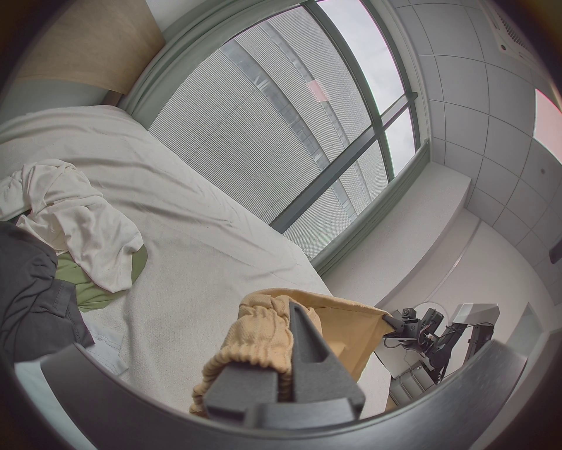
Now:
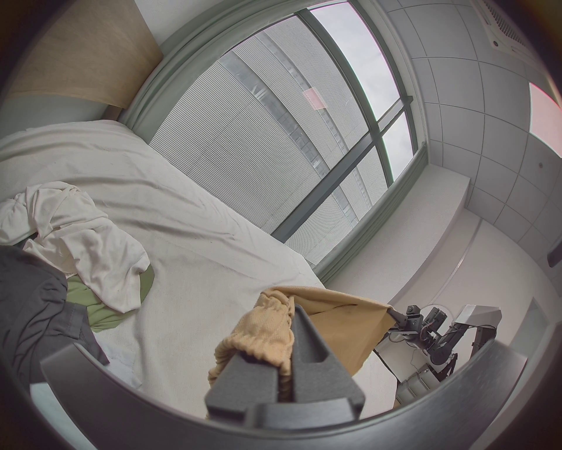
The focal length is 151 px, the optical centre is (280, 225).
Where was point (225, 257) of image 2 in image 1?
[222, 243]
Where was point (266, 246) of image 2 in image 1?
[264, 235]
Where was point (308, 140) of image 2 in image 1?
[310, 131]
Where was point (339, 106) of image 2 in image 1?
[341, 99]
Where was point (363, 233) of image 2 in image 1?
[361, 228]
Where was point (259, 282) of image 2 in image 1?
[256, 270]
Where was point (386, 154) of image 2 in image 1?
[388, 149]
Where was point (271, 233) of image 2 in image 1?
[270, 223]
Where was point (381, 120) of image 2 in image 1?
[384, 114]
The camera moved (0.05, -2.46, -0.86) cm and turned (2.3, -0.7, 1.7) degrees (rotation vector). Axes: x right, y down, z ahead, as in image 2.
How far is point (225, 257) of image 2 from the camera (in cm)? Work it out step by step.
In image 1: (222, 243)
Lens distortion: small
Corrected for the turn = (222, 243) rotated by (-2.3, 0.7, -1.7) degrees = (224, 251)
Parallax in y = 251 - 257 = -6 px, too small to triangulate
Depth by eye ≈ 52.2 cm
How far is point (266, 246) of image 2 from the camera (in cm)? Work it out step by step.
In image 1: (264, 235)
Lens distortion: small
Corrected for the turn = (264, 235) rotated by (-2.3, 0.7, -1.7) degrees = (266, 242)
Parallax in y = 242 - 246 = -4 px, too small to triangulate
Depth by eye ≈ 100.5 cm
